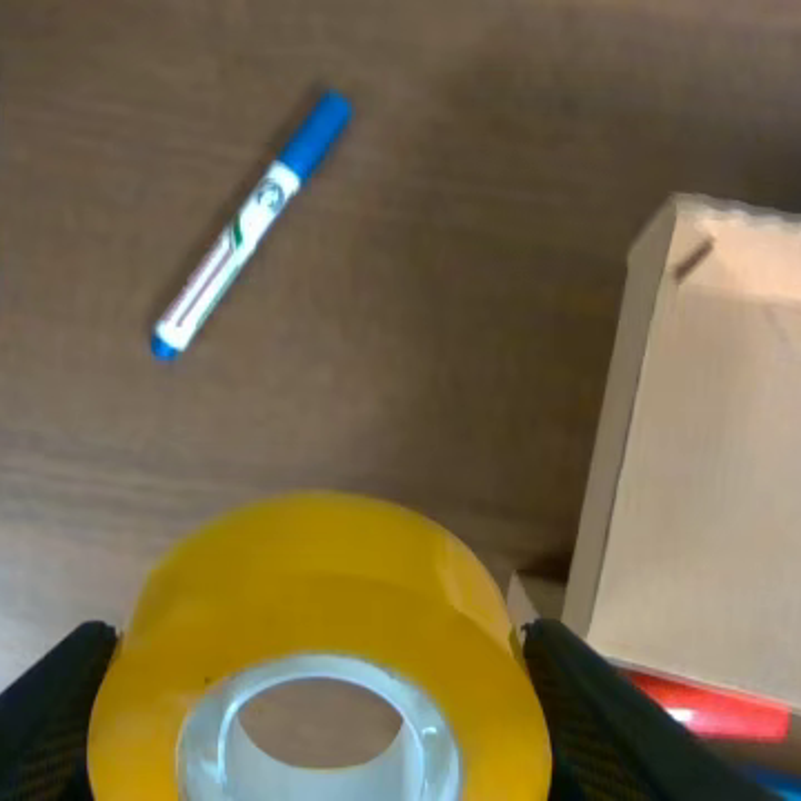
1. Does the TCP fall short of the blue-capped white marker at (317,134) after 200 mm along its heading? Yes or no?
Yes
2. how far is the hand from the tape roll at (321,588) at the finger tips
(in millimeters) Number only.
27
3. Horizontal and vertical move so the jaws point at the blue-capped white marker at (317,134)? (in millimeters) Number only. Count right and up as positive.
-6, 39
